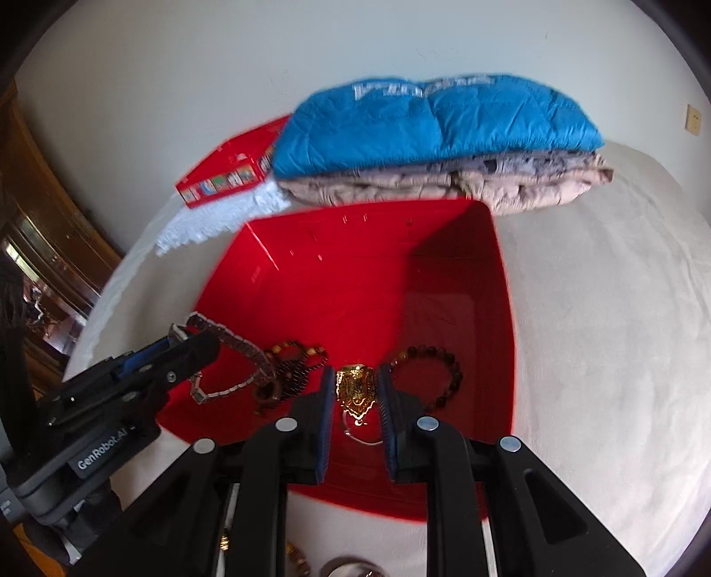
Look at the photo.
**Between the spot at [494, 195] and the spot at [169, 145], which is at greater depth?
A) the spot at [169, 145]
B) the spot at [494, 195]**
A

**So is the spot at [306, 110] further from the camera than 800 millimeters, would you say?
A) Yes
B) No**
B

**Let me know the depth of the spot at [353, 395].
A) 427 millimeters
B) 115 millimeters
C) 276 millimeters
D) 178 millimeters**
B

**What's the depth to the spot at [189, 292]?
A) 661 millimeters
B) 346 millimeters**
B

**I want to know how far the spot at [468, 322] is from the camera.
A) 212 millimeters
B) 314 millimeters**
A

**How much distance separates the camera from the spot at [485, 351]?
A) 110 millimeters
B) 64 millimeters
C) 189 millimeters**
C

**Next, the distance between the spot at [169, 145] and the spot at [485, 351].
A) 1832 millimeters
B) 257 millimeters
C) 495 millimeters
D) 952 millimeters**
D

